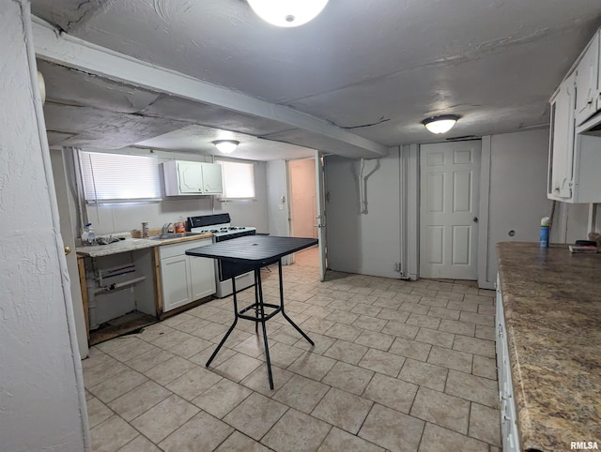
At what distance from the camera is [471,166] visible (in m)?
3.99

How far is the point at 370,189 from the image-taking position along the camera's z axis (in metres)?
4.56

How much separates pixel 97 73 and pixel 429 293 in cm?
393

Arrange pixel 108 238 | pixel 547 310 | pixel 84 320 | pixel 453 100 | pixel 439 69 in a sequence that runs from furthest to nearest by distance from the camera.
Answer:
pixel 108 238
pixel 84 320
pixel 453 100
pixel 439 69
pixel 547 310

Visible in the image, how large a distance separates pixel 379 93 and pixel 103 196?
10.3 feet

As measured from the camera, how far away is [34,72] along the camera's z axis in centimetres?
96

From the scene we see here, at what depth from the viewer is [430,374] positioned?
2.17 meters

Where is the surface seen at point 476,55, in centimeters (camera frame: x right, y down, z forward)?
(87, -84, 143)

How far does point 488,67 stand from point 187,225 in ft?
12.5

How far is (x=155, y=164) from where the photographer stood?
3.82 meters

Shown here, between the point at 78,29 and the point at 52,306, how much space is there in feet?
3.43

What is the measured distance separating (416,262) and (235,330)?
284 cm

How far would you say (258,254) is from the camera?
217cm

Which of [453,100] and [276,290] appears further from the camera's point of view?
[276,290]

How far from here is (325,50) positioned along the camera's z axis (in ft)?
4.35

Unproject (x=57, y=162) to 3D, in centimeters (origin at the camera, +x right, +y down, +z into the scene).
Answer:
(-201, -53, 240)

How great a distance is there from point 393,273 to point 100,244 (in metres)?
3.90

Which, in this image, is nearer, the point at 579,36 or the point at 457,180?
the point at 579,36

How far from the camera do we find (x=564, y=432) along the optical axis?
60cm

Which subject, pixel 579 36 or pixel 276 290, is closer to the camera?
pixel 579 36

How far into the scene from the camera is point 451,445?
157 cm

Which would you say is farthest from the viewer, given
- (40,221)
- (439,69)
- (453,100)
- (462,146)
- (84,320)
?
(462,146)

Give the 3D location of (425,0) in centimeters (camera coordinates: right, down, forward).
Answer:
(44, -79, 101)
